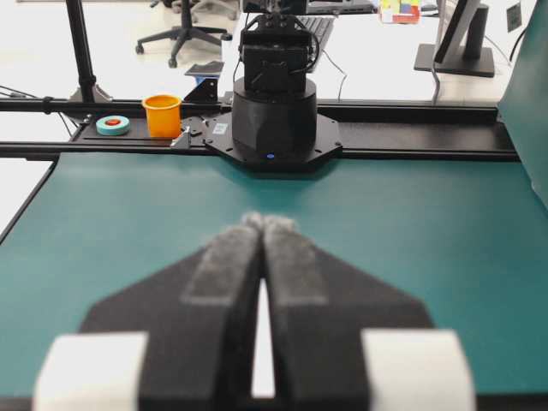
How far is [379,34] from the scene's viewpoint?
1.428 meters

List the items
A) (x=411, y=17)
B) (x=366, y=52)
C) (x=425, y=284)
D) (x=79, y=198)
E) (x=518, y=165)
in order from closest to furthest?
(x=425, y=284), (x=79, y=198), (x=518, y=165), (x=366, y=52), (x=411, y=17)

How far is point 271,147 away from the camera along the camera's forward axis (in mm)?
736

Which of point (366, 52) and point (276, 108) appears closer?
point (276, 108)

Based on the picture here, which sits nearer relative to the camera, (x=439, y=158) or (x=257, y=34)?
(x=257, y=34)

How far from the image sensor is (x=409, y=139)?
0.853 metres

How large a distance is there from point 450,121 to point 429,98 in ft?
0.458

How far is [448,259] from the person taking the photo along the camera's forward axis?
61.4cm

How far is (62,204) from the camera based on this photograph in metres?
0.687

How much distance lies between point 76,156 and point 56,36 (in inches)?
109.16

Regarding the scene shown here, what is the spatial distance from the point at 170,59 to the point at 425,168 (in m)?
2.608

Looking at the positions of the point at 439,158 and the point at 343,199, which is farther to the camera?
the point at 439,158

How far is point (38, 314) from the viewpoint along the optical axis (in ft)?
1.724

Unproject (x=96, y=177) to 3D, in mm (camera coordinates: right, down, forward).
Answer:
(-233, -48, 745)

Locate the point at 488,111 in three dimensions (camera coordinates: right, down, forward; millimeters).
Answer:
(355, -166, 906)

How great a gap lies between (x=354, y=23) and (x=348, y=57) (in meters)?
0.337

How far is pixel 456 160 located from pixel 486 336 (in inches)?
14.17

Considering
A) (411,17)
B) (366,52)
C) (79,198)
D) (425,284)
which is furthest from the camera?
(411,17)

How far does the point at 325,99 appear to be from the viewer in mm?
968

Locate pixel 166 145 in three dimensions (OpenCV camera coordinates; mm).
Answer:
(-150, -99, 802)

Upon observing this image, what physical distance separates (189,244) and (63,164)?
0.881 feet

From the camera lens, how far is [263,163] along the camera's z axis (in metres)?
0.731

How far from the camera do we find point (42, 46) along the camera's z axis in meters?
3.045
